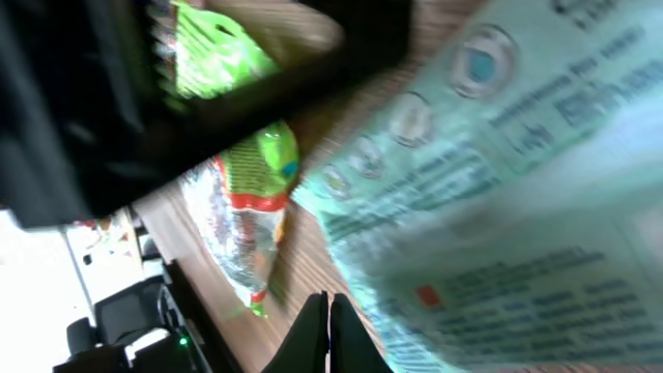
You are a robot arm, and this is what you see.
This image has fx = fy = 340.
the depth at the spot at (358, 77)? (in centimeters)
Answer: Somewhere near 7.9 centimeters.
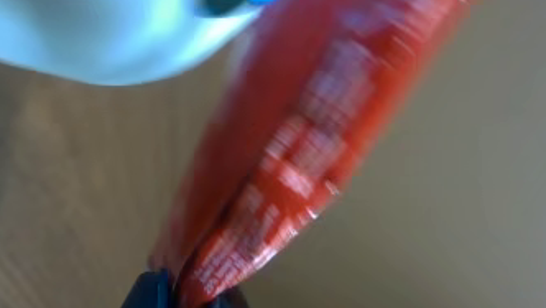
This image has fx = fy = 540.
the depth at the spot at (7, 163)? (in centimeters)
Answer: Somewhere near 16.6 centimeters.
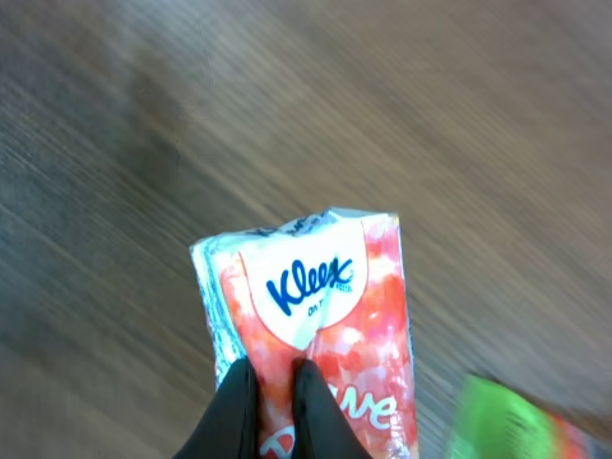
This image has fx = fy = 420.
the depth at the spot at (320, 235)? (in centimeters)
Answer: Somewhere near 8.8 centimeters.
